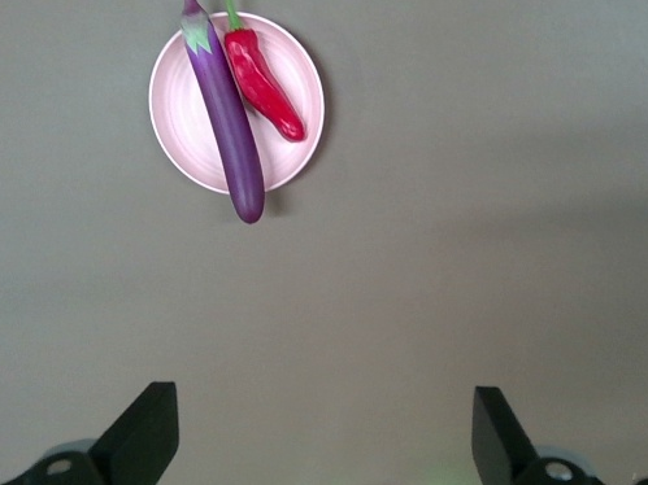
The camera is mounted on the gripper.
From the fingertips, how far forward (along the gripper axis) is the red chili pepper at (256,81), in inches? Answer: Roughly 14.9 in
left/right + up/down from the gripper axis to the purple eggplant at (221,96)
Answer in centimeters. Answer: Left by 13.1 cm, up by 16.5 cm
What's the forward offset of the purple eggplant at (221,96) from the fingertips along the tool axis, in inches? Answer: Roughly 14.7 in
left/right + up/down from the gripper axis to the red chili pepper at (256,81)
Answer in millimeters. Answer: Left by 96 mm, up by 182 mm
